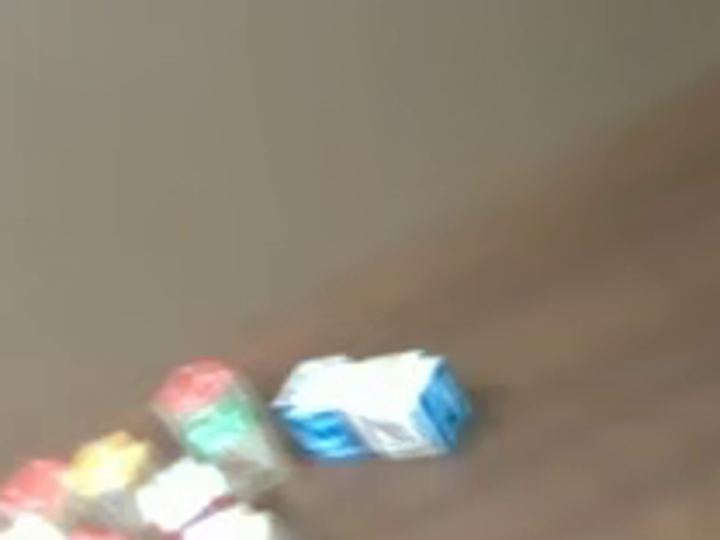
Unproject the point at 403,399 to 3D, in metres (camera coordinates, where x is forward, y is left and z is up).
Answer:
(0.457, -0.018, -0.052)

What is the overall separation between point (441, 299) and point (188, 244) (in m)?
0.157

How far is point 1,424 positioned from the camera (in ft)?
2.221

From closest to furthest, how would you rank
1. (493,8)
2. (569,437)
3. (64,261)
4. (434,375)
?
(569,437) < (434,375) < (493,8) < (64,261)

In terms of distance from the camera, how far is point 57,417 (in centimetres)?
67.8

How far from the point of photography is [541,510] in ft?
1.316

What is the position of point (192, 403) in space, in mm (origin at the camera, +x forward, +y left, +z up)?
(557, 81, -64)

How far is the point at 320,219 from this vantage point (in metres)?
0.639

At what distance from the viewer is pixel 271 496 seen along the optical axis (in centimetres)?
50.4

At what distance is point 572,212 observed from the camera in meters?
0.573

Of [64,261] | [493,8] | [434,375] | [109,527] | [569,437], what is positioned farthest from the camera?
[64,261]

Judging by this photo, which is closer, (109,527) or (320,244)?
(109,527)

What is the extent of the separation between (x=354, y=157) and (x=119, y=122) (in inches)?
5.10

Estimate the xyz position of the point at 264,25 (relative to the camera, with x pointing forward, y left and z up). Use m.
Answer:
(0.592, 0.050, 0.130)

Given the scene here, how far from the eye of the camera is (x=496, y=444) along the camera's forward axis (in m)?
0.447

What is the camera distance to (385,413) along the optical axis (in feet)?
1.508

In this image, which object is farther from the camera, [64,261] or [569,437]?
[64,261]

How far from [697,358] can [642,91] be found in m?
0.241

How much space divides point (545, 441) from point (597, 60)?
263mm

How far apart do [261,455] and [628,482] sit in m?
0.182

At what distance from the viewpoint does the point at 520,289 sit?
1.764 ft

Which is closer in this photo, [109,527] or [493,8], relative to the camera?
[109,527]

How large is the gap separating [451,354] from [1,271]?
27.3 centimetres
